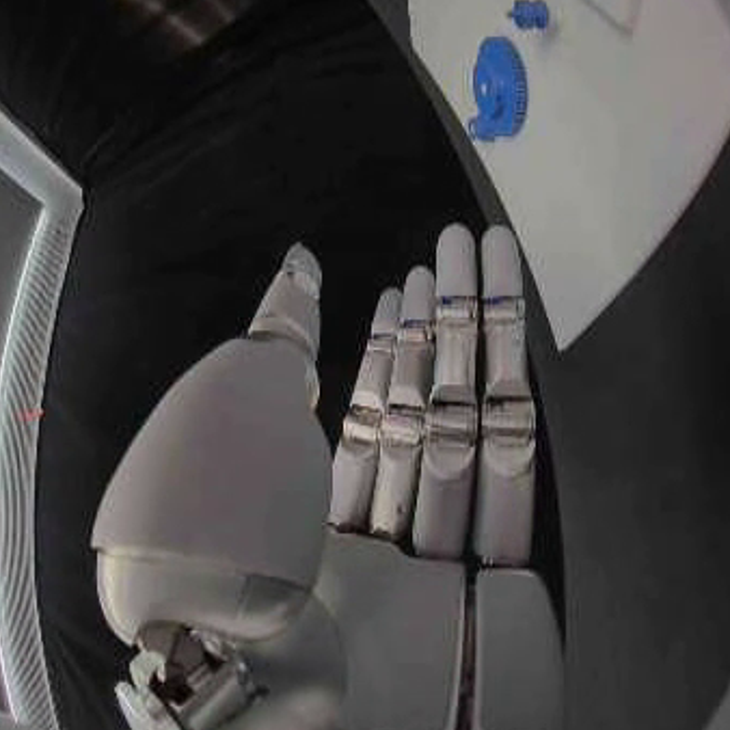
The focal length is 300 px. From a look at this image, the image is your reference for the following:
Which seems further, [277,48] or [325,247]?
[277,48]

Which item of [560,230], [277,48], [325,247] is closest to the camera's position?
[560,230]

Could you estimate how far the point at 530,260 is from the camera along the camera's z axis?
0.722ft

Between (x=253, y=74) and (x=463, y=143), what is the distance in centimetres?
132.5

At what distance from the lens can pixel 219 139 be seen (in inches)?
39.33

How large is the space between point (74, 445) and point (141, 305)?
0.627 m

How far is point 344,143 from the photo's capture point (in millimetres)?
871

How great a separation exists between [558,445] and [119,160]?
2.158 metres

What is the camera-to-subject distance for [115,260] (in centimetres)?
99.8

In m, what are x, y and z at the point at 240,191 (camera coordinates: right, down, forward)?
(-0.427, -0.503, 0.909)

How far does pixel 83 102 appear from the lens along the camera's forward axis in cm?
86.4

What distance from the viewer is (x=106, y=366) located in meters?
0.882

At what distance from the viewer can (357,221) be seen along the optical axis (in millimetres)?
807

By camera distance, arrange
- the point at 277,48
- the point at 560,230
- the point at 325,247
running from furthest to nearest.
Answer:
the point at 277,48 → the point at 325,247 → the point at 560,230

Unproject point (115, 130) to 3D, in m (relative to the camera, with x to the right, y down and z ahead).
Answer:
(-1.405, -1.138, 1.084)

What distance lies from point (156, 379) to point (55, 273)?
121.0cm

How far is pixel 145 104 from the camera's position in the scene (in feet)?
3.469

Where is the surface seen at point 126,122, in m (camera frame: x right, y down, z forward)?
(-1.313, -1.154, 1.081)

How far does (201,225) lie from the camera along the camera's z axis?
3.000 feet

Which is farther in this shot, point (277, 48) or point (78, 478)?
point (277, 48)

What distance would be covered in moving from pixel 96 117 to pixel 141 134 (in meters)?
0.315

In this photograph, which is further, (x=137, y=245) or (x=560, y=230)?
(x=137, y=245)

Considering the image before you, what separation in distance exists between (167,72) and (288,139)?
0.902 m
